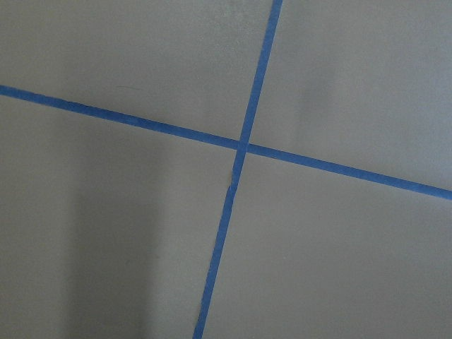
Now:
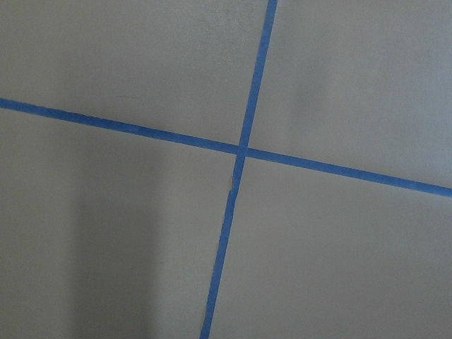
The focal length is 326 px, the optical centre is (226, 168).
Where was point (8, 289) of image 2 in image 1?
[2, 278]
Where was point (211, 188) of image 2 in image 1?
[210, 183]
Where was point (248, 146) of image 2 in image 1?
[249, 142]
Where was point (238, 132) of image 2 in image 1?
[239, 127]
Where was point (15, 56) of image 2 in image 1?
[14, 42]
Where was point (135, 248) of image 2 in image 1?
[131, 241]
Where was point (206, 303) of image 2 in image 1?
[201, 299]
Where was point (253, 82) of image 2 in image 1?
[256, 77]
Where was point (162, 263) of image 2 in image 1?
[157, 257]
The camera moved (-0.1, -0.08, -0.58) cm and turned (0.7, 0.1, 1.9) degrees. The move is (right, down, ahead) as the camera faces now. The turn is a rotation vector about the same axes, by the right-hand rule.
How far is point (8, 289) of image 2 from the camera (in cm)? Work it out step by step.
In image 1: (2, 278)
Lens distortion: small
With the camera's turn undone = (2, 278) rotated by (-0.7, -0.1, -1.9) degrees = (4, 290)
Parallax in x = 4 - 8 = -4 px, too small to triangulate
Estimated depth ≈ 34.9 cm
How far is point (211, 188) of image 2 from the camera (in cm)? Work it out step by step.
In image 1: (210, 183)
Lens distortion: small
With the camera's turn undone = (210, 183) rotated by (-0.7, -0.1, -1.9) degrees = (210, 188)
Parallax in x = 210 - 211 = -1 px, too small to triangulate
Estimated depth ≈ 35.9 cm
